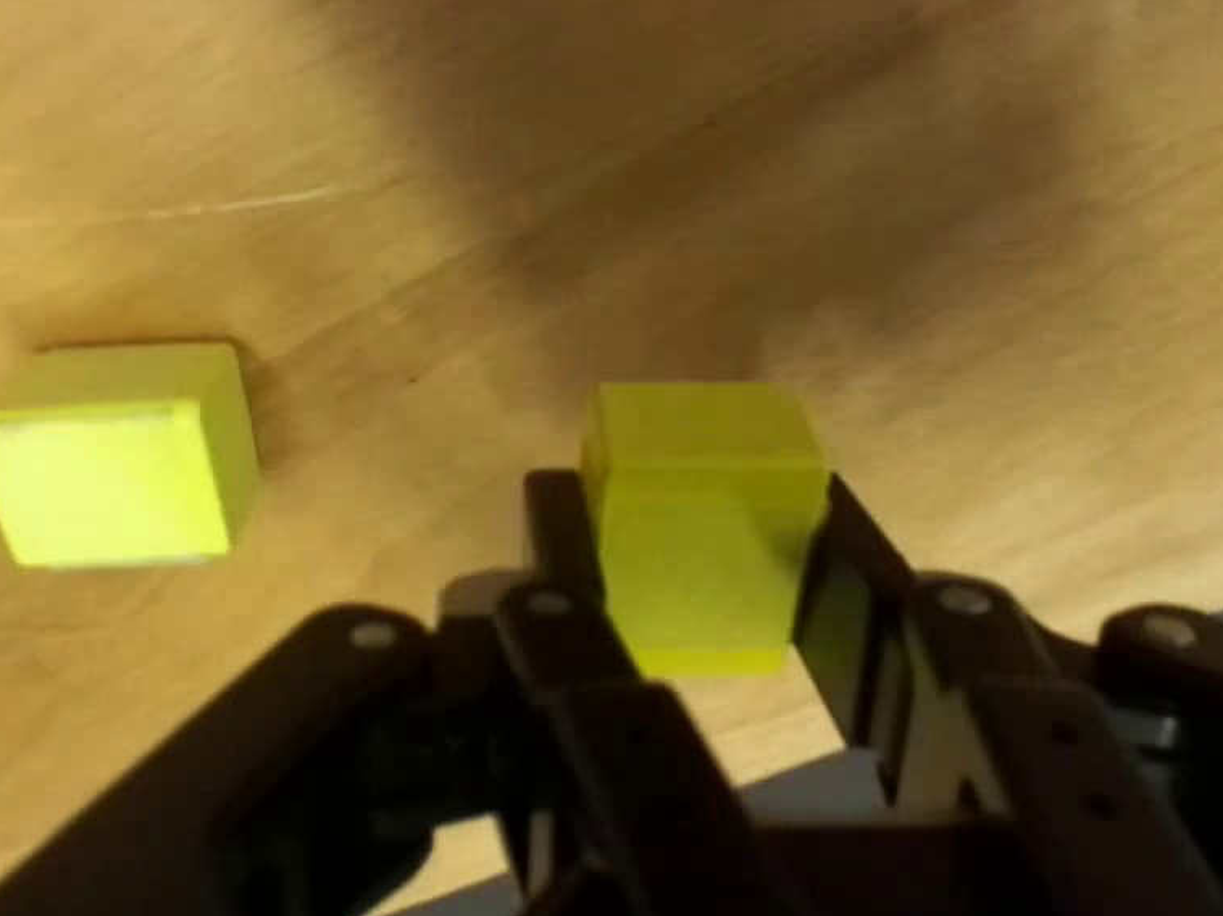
(1) What is the depth value of the small yellow block at (x=709, y=552)? Round it.
Solution: 6 inches
(2) Give your best guess for how wide the small yellow block at (x=709, y=552) is. Round it.
Solution: 1 inch
